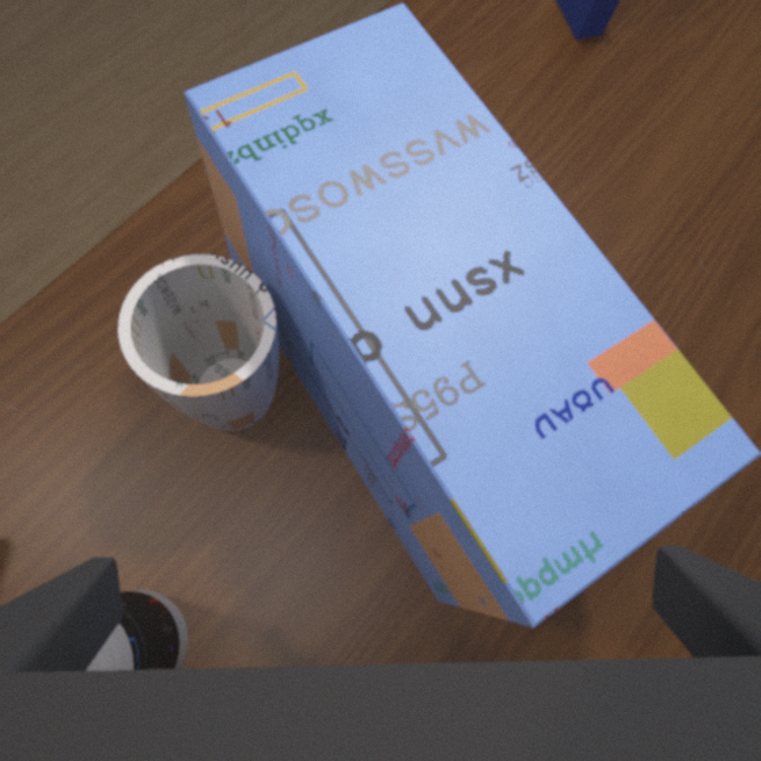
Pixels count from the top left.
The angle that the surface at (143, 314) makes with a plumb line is 1 degree.
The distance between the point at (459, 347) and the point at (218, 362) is 6.0 in.
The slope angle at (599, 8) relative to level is 90 degrees.
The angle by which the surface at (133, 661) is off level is 90 degrees.
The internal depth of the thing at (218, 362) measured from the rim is 3.1 in.
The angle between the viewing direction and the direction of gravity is 18 degrees.
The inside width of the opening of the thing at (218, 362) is 1.7 in.
